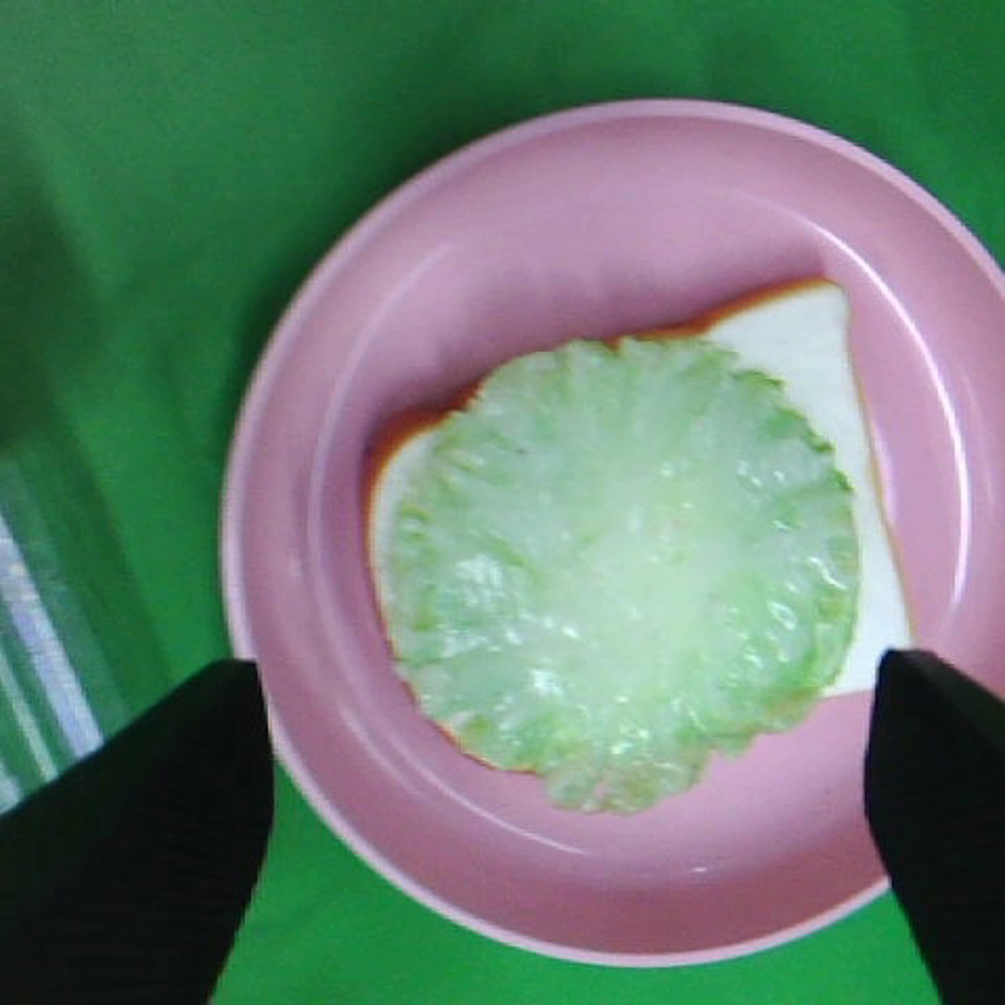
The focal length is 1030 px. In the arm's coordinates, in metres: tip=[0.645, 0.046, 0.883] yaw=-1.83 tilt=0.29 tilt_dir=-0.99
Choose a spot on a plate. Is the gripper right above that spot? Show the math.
Plate: at (614, 218)
Going straight down, the gripper lands at: (452, 512)
Gap right in the picture ≈ 0.041 m
Gap up in the picture ≈ 0.069 m
Picture right, in the arm's axes = (cos(yaw), sin(yaw)) = (cos(-1.83), sin(-1.83)) = (-0.256, -0.967)
Picture up, in the arm's axes = (-sin(yaw), cos(yaw)) = (0.967, -0.256)
Move = gap right × picture right + gap up × picture up = 0.041 × (-0.256, -0.967) + 0.069 × (0.967, -0.256) = (0.056, -0.057) m
Goal = tip + move = (0.645, 0.046) + (0.056, -0.057) = (0.701, -0.011) m
Distance to move = √(0.056² + (-0.057)²) = 0.080 m
Lined up (within 0.02 m)? 0.080 ≥ 0.02, so no
